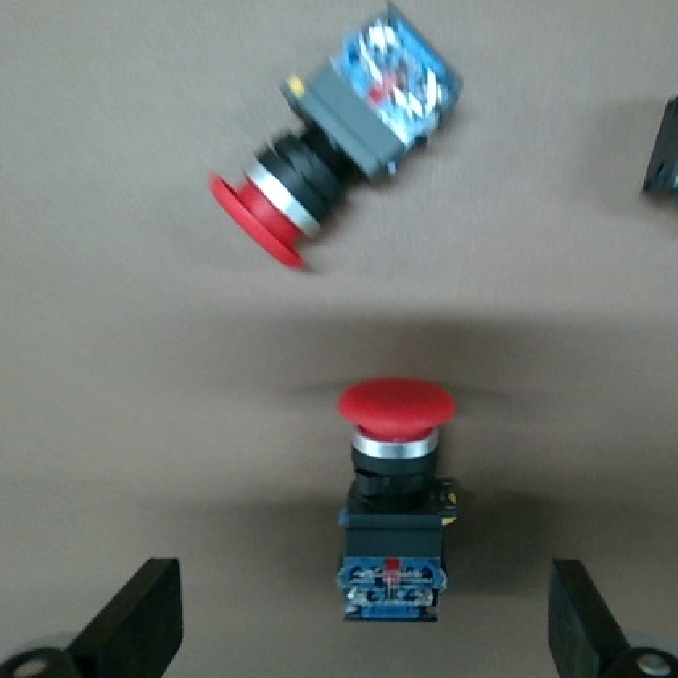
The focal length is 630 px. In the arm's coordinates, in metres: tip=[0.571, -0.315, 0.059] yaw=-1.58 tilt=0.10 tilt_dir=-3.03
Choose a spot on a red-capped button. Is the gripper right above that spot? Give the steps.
Red-capped button: pixel (392, 409)
Going straight down, the gripper lands at: (372, 506)
Gap right in the picture ≈ 0.008 m
Gap up in the picture ≈ 0.032 m
Picture right, in the arm's axes = (cos(yaw), sin(yaw)) = (cos(-1.58), sin(-1.58)) = (-0.009, -1.000)
Picture up, in the arm's axes = (-sin(yaw), cos(yaw)) = (1.000, -0.009)
Move = gap right * picture right + gap up * picture up = 0.008 * (-0.009, -1.000) + 0.032 * (1.000, -0.009) = (0.032, -0.008) m
New position = tip + move = (0.571, -0.315) + (0.032, -0.008) = (0.603, -0.323) m
Length of the move = sqrt(0.032^2 + (-0.008)^2) = 0.033 m
Lined up (within 0.02 m)? 0.033 >= 0.02, so no
